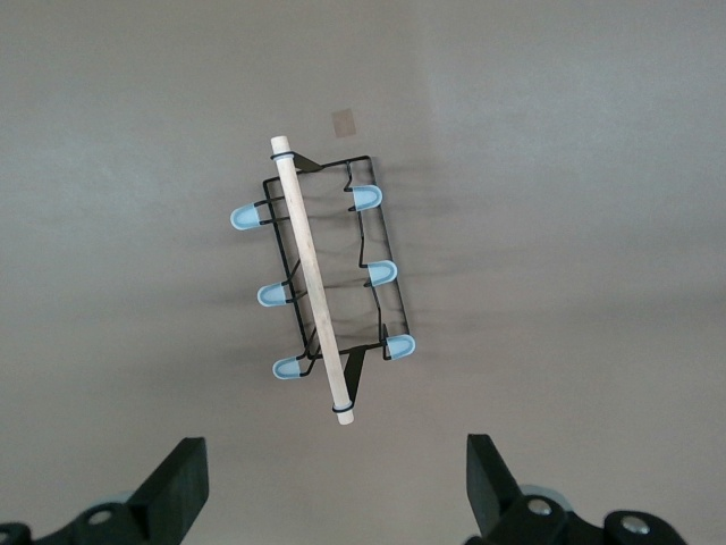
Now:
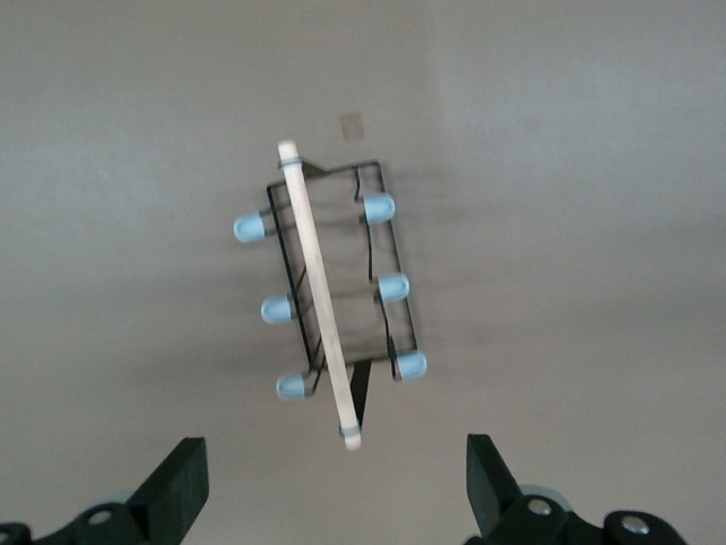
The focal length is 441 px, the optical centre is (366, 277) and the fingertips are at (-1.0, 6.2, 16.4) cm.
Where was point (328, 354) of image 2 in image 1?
[320, 335]
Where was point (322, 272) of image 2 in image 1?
[314, 259]
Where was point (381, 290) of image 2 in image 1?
[371, 275]
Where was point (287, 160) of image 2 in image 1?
[279, 152]
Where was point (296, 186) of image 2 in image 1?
[288, 177]
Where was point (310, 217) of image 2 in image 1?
[302, 207]
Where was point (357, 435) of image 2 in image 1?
[350, 412]
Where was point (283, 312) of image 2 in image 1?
[278, 296]
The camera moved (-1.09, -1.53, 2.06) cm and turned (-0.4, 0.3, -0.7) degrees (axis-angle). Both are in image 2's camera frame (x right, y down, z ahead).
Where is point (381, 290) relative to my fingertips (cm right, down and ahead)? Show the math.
Same point in image 1: (371, 275)
Lens distortion: small
With the camera's turn undone = (371, 275) rotated by (0.4, -0.3, 0.7) degrees = (369, 272)
Disparity in y = 272 − 290 = -18 px
Pixels from centre = 272 − 277 = -5 px
Depth = (focal length × move down − pixels from centre × move ahead) ÷ disparity = (441 × (-1.53) − (-5) × 2.06) ÷ (-18) = (-674.73 − (-10.3)) ÷ (-18) = -664.43 ÷ (-18) = 36.9 cm
Right of the camera = (x − centre x) × depth ÷ focal length = (381 − 366) × 36.9 ÷ 441 = 1.3 cm
Down from the camera = (y − centre y) × depth ÷ focal length = (290 − 277) × 36.9 ÷ 441 = 1.1 cm
Offset = (right, down, depth) − fingertips = (1.3, 1.1, 36.9) − (-1.0, 6.2, 16.4) = (2.3, -5.1, 20.5) cm
Between the fingers? no
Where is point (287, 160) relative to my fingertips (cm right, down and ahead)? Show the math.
Same point in image 1: (279, 152)
Lens distortion: small
With the camera's turn undone = (279, 152) rotated by (0.4, -0.3, 0.7) degrees = (278, 147)
Disparity in y = 147 − 160 = -13 px
Pixels from centre = 147 − 277 = -130 px
Depth = (focal length × move down − pixels from centre × move ahead) ÷ disparity = (441 × (-1.53) − (-130) × 2.06) ÷ (-13) = (-674.73 − (-267.8)) ÷ (-13) = -406.93 ÷ (-13) = 31.3 cm
Right of the camera = (x − centre x) × depth ÷ focal length = (287 − 366) × 31.3 ÷ 441 = -5.6 cm
Down from the camera = (y − centre y) × depth ÷ focal length = (160 − 277) × 31.3 ÷ 441 = -8.3 cm
Offset = (right, down, depth) − fingertips = (-5.6, -8.3, 31.3) − (-1.0, 6.2, 16.4) = (-4.6, -14.5, 14.9) cm
Between the fingers? no
